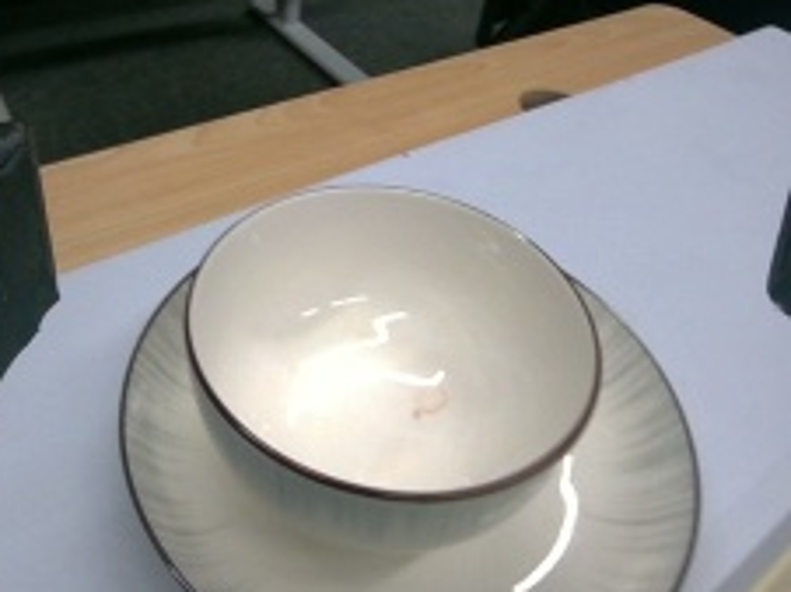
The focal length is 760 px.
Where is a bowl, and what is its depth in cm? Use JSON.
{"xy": [369, 281], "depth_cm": 26.2}
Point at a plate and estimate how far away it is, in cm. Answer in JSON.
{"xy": [589, 544], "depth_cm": 23.1}
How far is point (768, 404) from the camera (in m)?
0.298
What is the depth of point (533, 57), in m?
0.563
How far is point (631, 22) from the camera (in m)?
0.637
